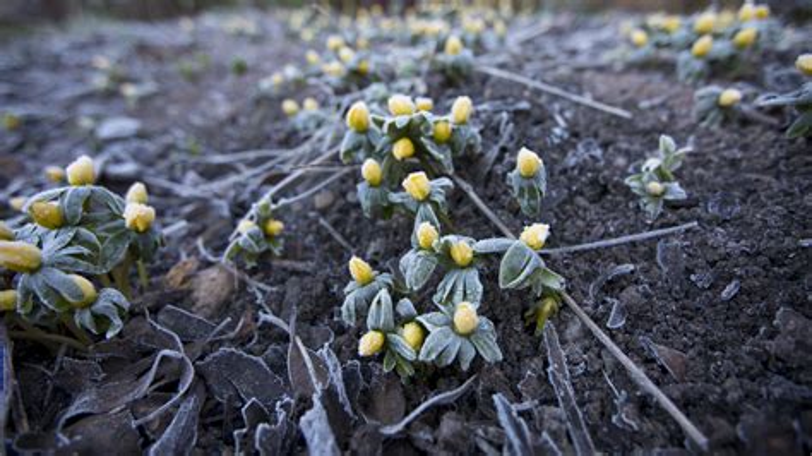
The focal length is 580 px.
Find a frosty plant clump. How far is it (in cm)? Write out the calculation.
Pixel: (658, 179)
Endpoints: (646, 215), (672, 139)
Apparent span = √((672 − 646)² + (215 − 139)²) = 80 px
Real span ≈ 5.2 cm
Depth = focal length × real span ÷ apparent span = 580 × 5.2 ÷ 80 = 37.7 cm
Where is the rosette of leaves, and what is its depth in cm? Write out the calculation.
Pixel: (391, 333)
Endpoints: (381, 290), (405, 376)
Apparent span = √((405 − 381)² + (376 − 290)²) = 89 px
Real span ≈ 4.9 cm
Depth = focal length × real span ÷ apparent span = 580 × 4.9 ÷ 89 = 31.9 cm
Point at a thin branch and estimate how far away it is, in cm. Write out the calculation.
Pixel: (620, 240)
Endpoints: (542, 254), (698, 225)
Apparent span = √((698 − 542)² + (254 − 225)²) = 159 px
Real span ≈ 9.8 cm
Depth = focal length × real span ÷ apparent span = 580 × 9.8 ÷ 159 = 35.7 cm
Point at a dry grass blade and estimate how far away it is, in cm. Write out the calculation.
Pixel: (555, 91)
Endpoints: (477, 67), (631, 115)
Apparent span = √((631 − 477)² + (115 − 67)²) = 161 px
Real span ≈ 13.2 cm
Depth = focal length × real span ÷ apparent span = 580 × 13.2 ÷ 161 = 47.6 cm
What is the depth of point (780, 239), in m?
0.336
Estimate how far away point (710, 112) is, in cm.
44.3
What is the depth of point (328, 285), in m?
0.384
